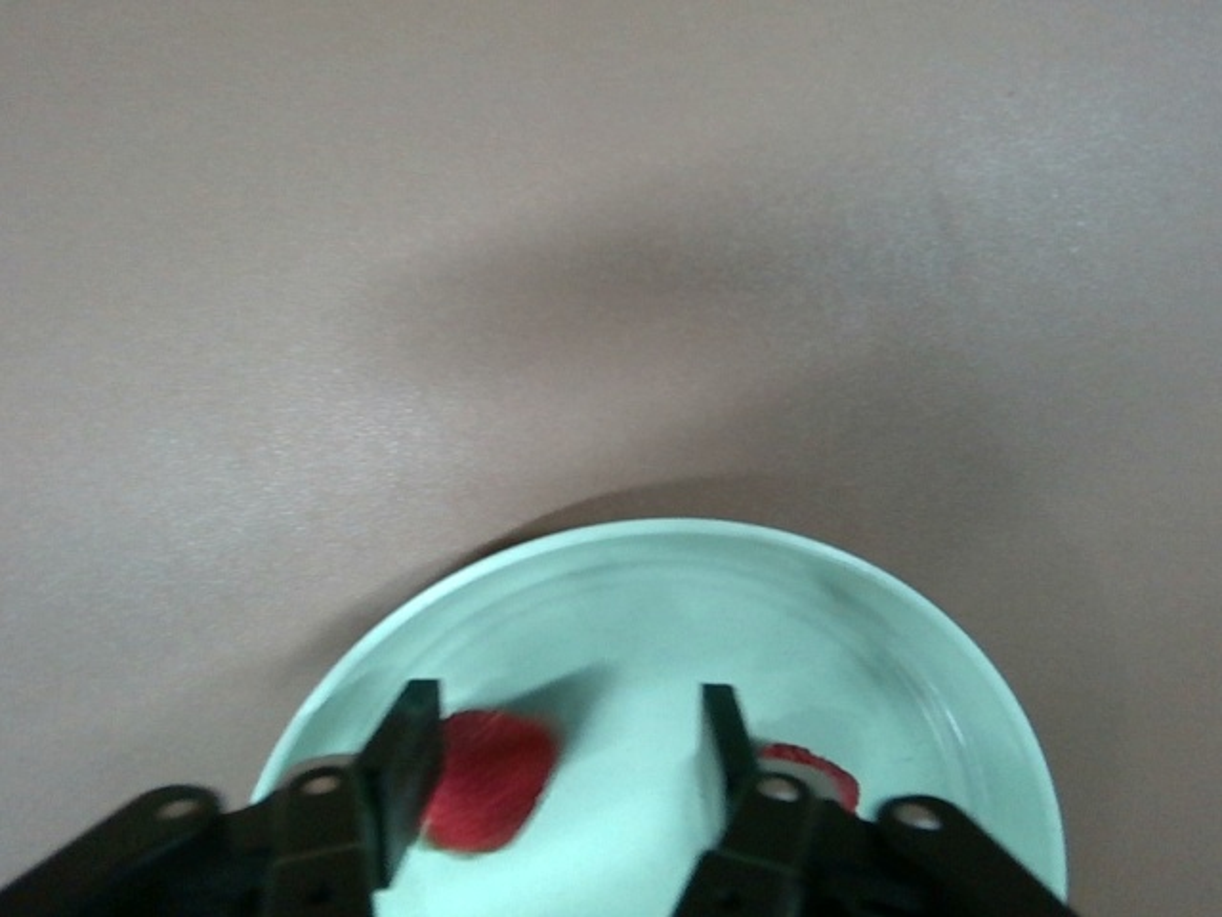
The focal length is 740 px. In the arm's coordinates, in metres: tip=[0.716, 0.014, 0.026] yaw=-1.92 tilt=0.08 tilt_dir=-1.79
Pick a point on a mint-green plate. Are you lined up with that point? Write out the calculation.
Mint-green plate: pixel (596, 629)
Where the gripper would land: (569, 705)
Offset right in the picture ≈ 0.007 m
Offset up in the picture ≈ 0.021 m
Picture right, in the arm's axes = (cos(yaw), sin(yaw)) = (cos(-1.92), sin(-1.92)) = (-0.342, -0.940)
Picture up, in the arm's axes = (-sin(yaw), cos(yaw)) = (0.940, -0.342)
Move = offset right × picture right + offset up × picture up = 0.007 × (-0.342, -0.940) + 0.021 × (0.940, -0.342) = (0.017, -0.014) m
Goal = tip + move = (0.716, 0.014) + (0.017, -0.014) = (0.733, 0.000) m
Distance to move = √(0.017² + (-0.014)²) = 0.022 m
Lined up (within 0.02 m)? 0.022 ≥ 0.02, so no
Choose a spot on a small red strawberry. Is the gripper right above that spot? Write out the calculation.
Small red strawberry: pixel (499, 759)
Where the gripper would land: (569, 705)
Offset right in the picture ≈ -0.016 m
Offset up in the picture ≈ -0.003 m
Picture right, in the arm's axes = (cos(yaw), sin(yaw)) = (cos(-1.92), sin(-1.92)) = (-0.342, -0.940)
Picture up, in the arm's axes = (-sin(yaw), cos(yaw)) = (0.940, -0.342)
Move = offset right × picture right + offset up × picture up = -0.016 × (-0.342, -0.940) + (-0.003) × (0.940, -0.342) = (0.003, 0.016) m
Goal = tip + move = (0.716, 0.014) + (0.003, 0.016) = (0.719, 0.030) m
Distance to move = √(0.003² + 0.016²) = 0.016 m
Lined up (within 0.02 m)? 0.016 < 0.02, so yes
